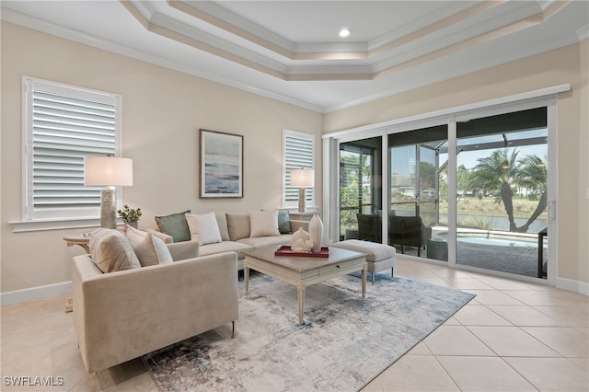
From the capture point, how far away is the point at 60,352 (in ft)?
6.82

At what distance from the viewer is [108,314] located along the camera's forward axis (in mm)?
1660

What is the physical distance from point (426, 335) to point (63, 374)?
260cm

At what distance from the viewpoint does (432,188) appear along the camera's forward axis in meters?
4.73

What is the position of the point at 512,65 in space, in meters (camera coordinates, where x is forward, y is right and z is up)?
(3.79, 2.87, 1.72)

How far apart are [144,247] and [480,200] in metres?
4.34

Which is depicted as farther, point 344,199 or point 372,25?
point 344,199

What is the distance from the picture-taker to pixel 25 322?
2.54 meters

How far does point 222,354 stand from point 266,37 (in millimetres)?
3751

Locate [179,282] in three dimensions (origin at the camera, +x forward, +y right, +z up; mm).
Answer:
(1946, -783, -590)

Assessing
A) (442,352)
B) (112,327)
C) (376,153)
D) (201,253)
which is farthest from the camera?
(376,153)

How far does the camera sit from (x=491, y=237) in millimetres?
4113

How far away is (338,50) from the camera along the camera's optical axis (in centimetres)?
423

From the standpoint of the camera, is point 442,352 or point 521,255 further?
point 521,255

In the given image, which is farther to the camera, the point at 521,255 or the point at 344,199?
the point at 344,199

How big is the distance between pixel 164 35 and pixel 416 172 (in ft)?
13.8

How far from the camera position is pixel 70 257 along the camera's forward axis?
3291mm

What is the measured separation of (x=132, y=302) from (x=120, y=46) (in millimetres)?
3316

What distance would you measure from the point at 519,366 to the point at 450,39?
144 inches

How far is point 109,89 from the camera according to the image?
11.5ft

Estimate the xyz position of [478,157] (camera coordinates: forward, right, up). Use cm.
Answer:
(421, 269, 56)

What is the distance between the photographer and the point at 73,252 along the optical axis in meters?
3.31

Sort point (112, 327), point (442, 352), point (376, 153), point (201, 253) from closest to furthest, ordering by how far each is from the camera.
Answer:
point (112, 327)
point (442, 352)
point (201, 253)
point (376, 153)
